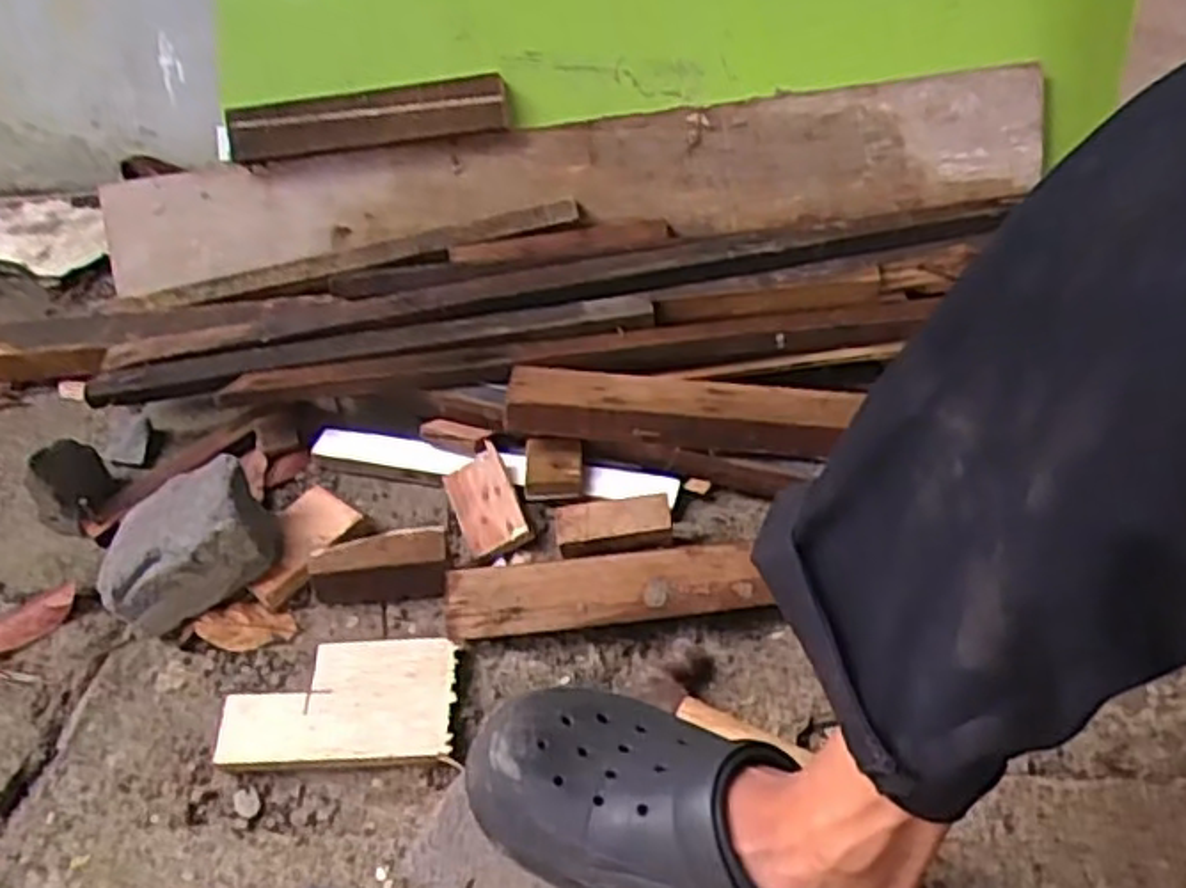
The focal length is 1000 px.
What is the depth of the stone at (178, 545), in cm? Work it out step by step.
Endpoints: (102, 604), (259, 502)
Actual size ≈ 15.9 cm
Size in the image = sqrt((259 - 102)^2 + (604 - 502)^2) = 187 px
Distance = focal length * actual size / size in the image = 1000 * 15.9 / 187 = 85.0 cm
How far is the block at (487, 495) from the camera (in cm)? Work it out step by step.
Endpoints: (467, 463), (503, 556)
Actual size ≈ 8.9 cm
Size in the image = sqrt((503 - 467)^2 + (556 - 463)^2) = 100 px
Distance = focal length * actual size / size in the image = 1000 * 8.9 / 100 = 89.0 cm
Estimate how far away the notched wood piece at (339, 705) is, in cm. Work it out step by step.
Endpoints: (221, 710), (457, 699)
Actual size ≈ 18.3 cm
Size in the image = sqrt((457 - 221)^2 + (710 - 699)^2) = 236 px
Distance = focal length * actual size / size in the image = 1000 * 18.3 / 236 = 77.5 cm
